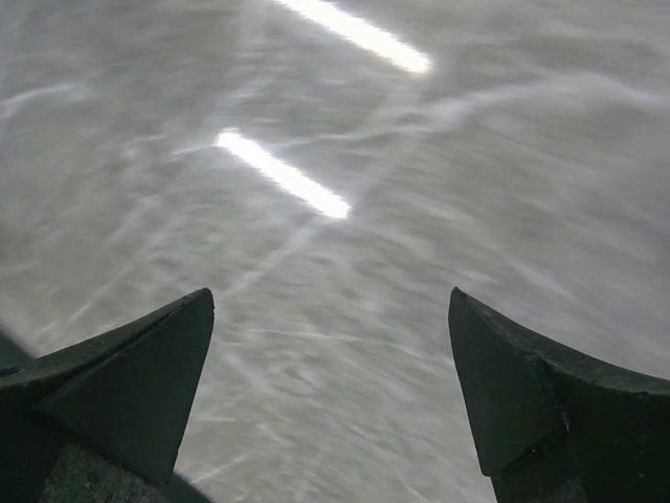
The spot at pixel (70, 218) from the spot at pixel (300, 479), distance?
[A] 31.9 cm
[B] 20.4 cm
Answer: A
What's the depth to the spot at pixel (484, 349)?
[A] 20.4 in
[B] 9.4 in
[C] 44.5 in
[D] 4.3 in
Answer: D
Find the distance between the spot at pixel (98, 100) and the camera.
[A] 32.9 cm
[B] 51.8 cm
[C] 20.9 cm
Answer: A
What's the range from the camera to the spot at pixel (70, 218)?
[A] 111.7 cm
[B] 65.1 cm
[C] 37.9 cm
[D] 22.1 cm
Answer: C
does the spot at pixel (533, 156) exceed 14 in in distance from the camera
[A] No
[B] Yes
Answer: A
